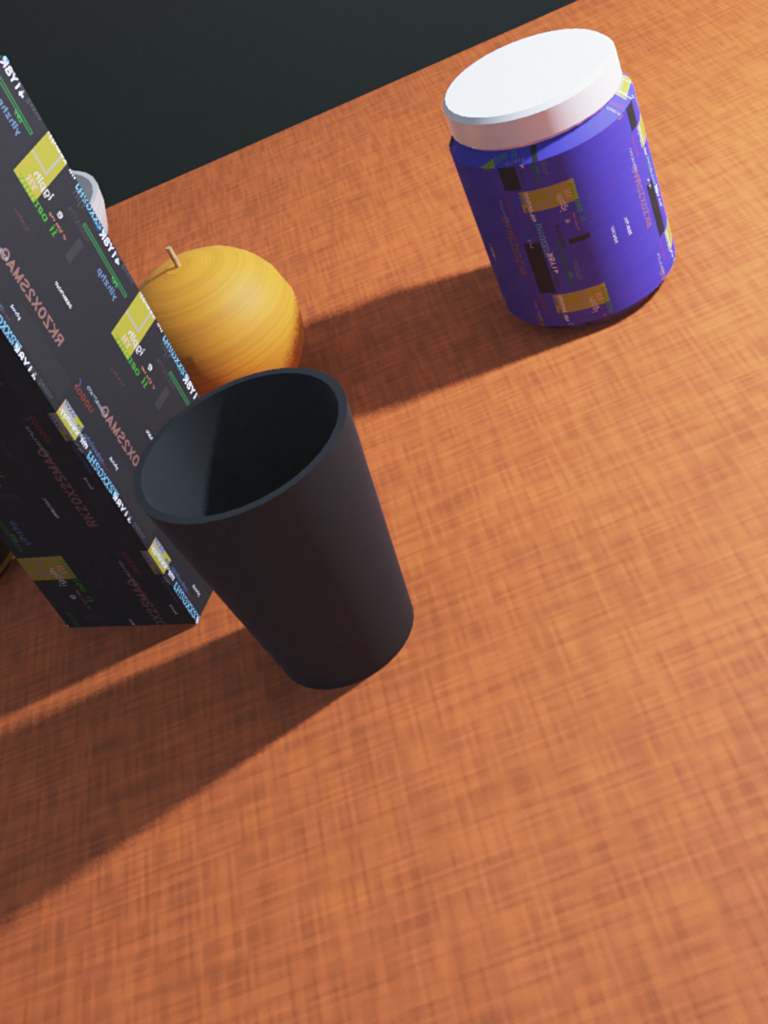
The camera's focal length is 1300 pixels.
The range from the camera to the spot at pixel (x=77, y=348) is 46.1 cm.
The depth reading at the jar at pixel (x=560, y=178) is 51.9 cm.
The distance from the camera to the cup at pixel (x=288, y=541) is 40.7 cm.
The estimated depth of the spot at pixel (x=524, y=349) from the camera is 57.5 cm.
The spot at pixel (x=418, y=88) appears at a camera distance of 83.4 cm.
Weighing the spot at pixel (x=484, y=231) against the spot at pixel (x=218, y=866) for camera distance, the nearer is the spot at pixel (x=218, y=866).
